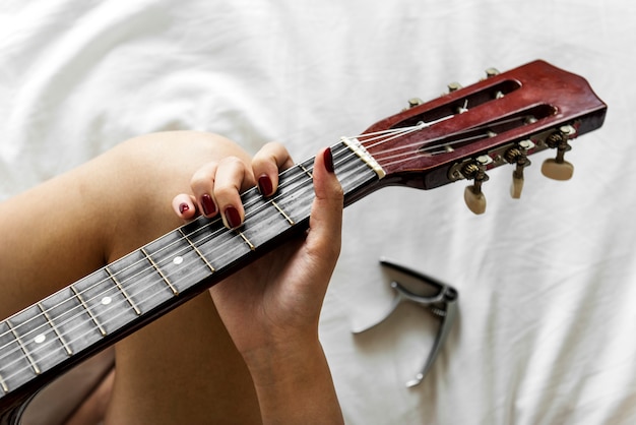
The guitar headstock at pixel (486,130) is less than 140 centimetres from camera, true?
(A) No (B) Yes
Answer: (B)
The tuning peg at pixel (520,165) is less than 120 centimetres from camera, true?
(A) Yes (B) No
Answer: (A)
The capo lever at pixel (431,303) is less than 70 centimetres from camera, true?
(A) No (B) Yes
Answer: (A)
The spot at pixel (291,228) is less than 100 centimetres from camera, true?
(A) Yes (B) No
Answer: (A)
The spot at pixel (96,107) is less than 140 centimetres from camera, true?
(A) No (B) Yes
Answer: (B)
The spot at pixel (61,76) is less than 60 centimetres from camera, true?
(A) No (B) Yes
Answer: (A)
